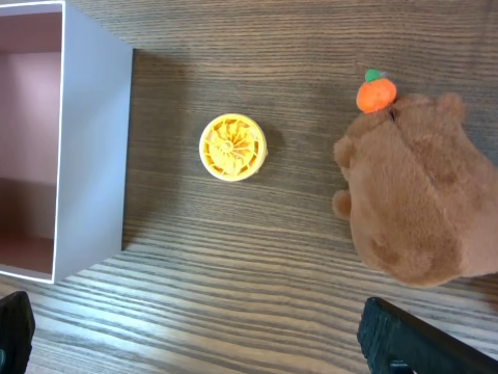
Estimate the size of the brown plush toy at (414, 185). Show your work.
Actual span ≈ 10.1 cm
Endpoints: (374, 112), (464, 276)
Apparent span = √((464 - 374)² + (276 - 112)²) = 187 px
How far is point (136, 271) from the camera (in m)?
0.314
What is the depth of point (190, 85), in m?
0.290
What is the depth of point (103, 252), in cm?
29.1
